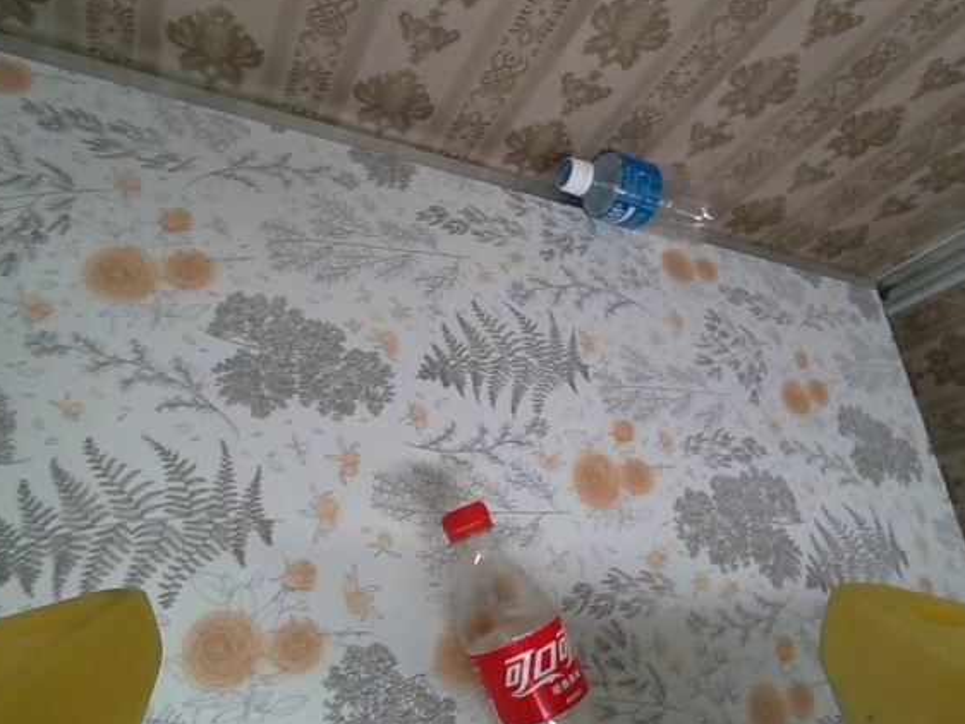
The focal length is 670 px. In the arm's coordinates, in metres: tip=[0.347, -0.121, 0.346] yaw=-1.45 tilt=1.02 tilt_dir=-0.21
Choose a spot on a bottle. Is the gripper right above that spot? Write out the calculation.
Bottle: at (510, 628)
Spot straight below the gripper: (207, 697)
Gap right in the picture ~ 0.148 m
Gap up in the picture ~ 0.034 m
Picture right, in the arm's axes = (cos(yaw), sin(yaw)) = (cos(-1.45), sin(-1.45)) = (0.121, -0.993)
Picture up, in the arm's axes = (-sin(yaw), cos(yaw)) = (0.993, 0.121)
Move = gap right * picture right + gap up * picture up = 0.148 * (0.121, -0.993) + 0.034 * (0.993, 0.121) = (0.052, -0.143) m
Goal = tip + move = (0.347, -0.121) + (0.052, -0.143) = (0.399, -0.264) m
Distance to move = sqrt(0.052**2 + (-0.143)**2) = 0.152 m
Lined up (within 0.02 m)? 0.152 >= 0.02, so no
